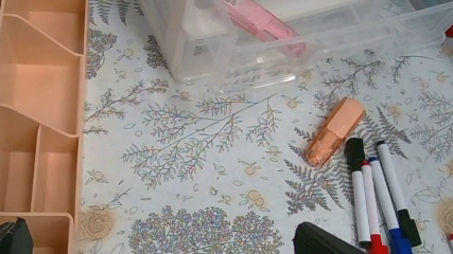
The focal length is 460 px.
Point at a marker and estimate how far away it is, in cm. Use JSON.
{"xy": [406, 223], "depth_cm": 40.3}
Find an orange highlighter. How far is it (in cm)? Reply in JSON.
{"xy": [347, 114], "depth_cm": 44.0}
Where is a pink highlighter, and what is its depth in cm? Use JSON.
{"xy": [249, 16], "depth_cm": 37.6}
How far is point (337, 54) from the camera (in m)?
0.468
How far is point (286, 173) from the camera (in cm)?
42.3
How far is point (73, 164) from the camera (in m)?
0.382
